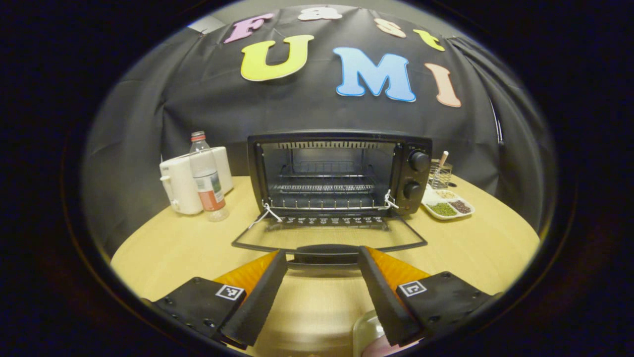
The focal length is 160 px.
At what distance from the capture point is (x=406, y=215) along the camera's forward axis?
32.5cm

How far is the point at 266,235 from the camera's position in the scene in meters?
0.290

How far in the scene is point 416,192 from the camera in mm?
270

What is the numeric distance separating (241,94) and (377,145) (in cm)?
60.9

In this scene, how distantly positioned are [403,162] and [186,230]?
0.521 metres

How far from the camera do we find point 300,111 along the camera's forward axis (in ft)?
1.820

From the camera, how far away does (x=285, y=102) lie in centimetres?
54.3

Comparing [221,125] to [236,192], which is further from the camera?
[221,125]

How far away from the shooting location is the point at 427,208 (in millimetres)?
319

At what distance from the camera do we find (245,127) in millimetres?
578

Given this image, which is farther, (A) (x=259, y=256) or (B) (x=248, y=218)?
(B) (x=248, y=218)

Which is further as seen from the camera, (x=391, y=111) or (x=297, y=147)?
(x=391, y=111)

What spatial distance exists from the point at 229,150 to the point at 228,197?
27.8 centimetres

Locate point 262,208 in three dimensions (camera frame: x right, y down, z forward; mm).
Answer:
(-118, 67, 323)

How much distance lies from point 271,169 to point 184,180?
0.799 ft

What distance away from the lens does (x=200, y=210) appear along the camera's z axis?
0.357 metres

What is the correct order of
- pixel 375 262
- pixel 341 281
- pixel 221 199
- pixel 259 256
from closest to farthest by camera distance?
pixel 375 262, pixel 341 281, pixel 259 256, pixel 221 199

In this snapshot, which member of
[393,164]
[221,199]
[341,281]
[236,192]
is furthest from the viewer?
[236,192]

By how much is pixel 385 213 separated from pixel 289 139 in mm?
257

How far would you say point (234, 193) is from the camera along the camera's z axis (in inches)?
19.12

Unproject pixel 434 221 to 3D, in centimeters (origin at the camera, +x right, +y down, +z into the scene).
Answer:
(27.1, 10.6, 28.5)

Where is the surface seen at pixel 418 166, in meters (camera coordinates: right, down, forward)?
(0.184, -0.030, 0.248)

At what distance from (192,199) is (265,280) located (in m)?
0.391
